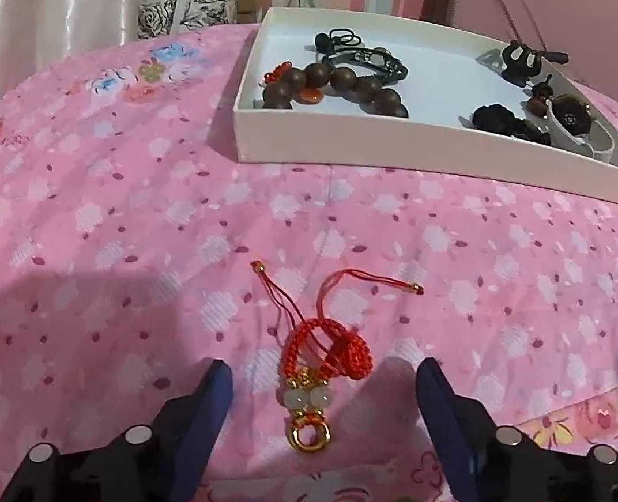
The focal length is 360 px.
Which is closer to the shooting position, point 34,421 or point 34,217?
point 34,421

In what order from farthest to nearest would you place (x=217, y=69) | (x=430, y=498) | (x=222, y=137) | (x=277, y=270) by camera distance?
(x=217, y=69), (x=222, y=137), (x=277, y=270), (x=430, y=498)

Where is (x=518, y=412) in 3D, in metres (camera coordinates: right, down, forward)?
(0.082, 0.062, 0.111)

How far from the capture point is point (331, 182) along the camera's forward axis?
7.37 inches

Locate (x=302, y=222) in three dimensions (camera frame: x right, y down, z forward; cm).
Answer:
(-0.3, -1.3, 16.8)

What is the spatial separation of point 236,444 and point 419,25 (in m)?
0.409

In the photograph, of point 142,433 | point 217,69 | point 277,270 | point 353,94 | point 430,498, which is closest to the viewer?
point 142,433

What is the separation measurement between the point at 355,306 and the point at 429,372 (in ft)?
0.148

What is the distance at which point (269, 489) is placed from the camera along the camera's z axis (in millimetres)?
96

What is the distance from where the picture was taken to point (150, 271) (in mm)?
145

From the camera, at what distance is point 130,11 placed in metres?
0.432

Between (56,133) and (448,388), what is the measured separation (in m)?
0.278

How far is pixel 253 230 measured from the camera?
0.163m

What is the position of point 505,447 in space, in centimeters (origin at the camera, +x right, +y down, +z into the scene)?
(4.5, 4.5, 6.4)

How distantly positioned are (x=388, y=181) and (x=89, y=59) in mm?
387

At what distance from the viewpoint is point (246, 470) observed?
0.325 ft

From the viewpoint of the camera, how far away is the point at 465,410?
8.1 cm

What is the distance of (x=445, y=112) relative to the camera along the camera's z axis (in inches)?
9.75

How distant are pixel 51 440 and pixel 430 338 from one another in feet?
0.513

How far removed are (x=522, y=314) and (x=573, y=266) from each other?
5.9 cm

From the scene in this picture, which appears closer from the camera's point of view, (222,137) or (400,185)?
(400,185)

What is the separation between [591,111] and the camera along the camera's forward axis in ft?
0.842

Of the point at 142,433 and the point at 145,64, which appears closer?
the point at 142,433
